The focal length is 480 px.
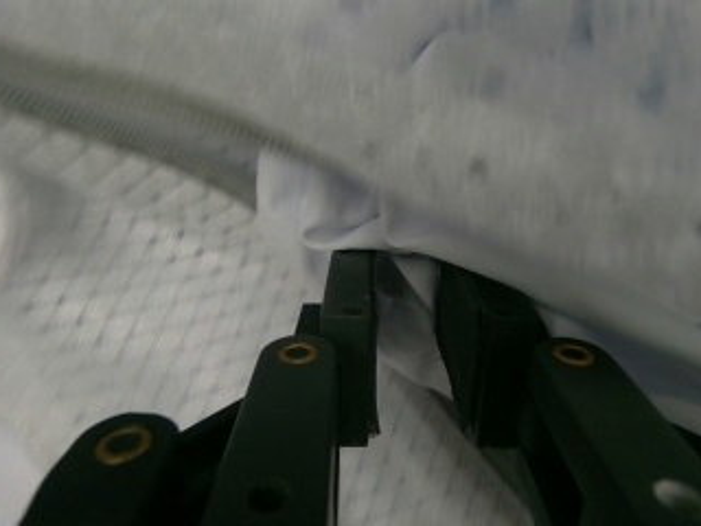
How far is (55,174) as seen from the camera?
0.420ft

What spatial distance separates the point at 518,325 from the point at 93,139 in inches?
4.64

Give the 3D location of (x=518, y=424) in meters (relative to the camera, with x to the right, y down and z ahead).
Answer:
(0.027, 0.026, 0.075)

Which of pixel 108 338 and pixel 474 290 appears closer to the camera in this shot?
pixel 474 290

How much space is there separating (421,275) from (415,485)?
6.5 cm

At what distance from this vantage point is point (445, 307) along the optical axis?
9.1cm

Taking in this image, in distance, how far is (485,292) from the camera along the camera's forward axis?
0.267ft

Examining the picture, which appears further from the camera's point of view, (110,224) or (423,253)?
(110,224)

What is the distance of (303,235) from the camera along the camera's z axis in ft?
0.343

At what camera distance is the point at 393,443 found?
0.407ft

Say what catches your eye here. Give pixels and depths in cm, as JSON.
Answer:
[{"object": "cloth", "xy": [364, 224], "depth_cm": 9.9}]

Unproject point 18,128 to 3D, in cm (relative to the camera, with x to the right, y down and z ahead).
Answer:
(-9.0, -3.7, 13.1)

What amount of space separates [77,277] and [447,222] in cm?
10.3

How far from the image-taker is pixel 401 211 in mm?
93

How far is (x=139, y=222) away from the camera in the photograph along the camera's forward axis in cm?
12.7

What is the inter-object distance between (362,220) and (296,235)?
17 mm

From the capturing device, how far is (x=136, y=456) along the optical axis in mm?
55

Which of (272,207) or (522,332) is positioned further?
(272,207)
